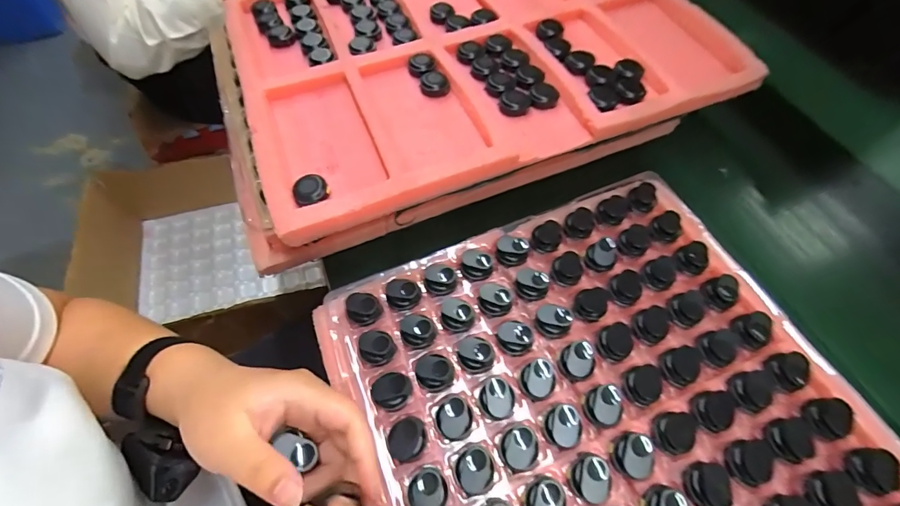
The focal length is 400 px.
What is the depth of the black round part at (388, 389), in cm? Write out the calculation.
Edges: (370, 390), (412, 390)
True size ≈ 3.2 cm
Apparent size = 412 - 370 = 42 px
Depth = focal length · true size / apparent size = 400 · 3.2 / 42 = 30.5 cm
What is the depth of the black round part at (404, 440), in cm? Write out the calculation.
Edges: (406, 417), (406, 462)
True size ≈ 3.3 cm
Apparent size = 462 - 417 = 45 px
Depth = focal length · true size / apparent size = 400 · 3.3 / 45 = 29.3 cm
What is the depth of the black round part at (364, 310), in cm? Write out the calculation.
Edges: (345, 309), (382, 309)
True size ≈ 3.2 cm
Apparent size = 382 - 345 = 37 px
Depth = focal length · true size / apparent size = 400 · 3.2 / 37 = 34.6 cm
